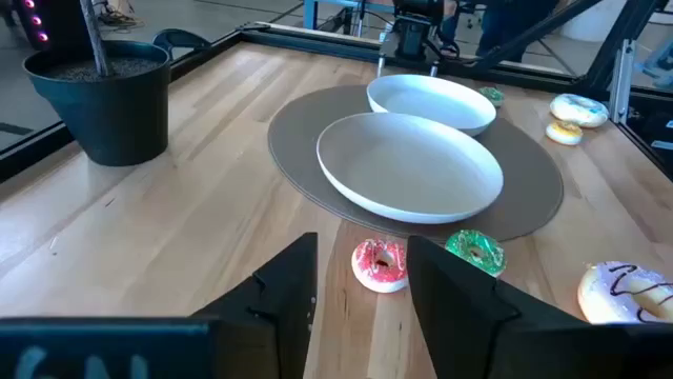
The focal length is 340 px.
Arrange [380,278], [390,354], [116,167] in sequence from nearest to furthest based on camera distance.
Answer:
[390,354] → [380,278] → [116,167]

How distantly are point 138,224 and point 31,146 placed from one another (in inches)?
6.57

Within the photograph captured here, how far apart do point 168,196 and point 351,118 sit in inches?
8.69

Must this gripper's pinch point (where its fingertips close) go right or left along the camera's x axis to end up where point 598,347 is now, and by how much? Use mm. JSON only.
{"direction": "right", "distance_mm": 21}

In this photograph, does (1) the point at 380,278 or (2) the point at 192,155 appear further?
(2) the point at 192,155

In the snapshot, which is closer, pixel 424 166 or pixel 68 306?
pixel 68 306

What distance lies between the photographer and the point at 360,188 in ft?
1.133

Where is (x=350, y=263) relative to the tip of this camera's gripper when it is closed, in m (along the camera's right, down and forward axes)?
(-0.001, 0.039, 0.171)

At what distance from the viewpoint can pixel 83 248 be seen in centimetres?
26.8

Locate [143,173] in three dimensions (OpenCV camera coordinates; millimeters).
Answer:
(-202, -21, 350)

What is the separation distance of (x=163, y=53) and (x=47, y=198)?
181mm

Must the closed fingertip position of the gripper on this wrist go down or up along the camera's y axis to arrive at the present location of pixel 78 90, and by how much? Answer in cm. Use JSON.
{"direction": "up", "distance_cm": 10.5}

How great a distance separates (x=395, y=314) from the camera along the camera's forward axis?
0.810 ft

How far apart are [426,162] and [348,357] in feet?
0.795

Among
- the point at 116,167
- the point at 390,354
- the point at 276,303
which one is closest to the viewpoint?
the point at 276,303

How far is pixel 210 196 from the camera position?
33.1 cm

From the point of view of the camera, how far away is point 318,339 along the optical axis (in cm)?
22.7

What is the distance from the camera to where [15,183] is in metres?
0.319

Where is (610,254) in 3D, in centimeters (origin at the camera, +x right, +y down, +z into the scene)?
(25.6, 5.8, 31.8)

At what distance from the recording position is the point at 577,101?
1.861 ft

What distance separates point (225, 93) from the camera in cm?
52.2

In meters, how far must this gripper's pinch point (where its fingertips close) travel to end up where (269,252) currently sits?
0.188

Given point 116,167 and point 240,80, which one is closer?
point 116,167

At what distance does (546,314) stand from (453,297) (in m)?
0.019

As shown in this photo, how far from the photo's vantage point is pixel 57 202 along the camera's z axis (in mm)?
306

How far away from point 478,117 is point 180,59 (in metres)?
0.495

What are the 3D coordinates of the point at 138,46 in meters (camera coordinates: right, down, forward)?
(-0.222, -0.162, 0.373)
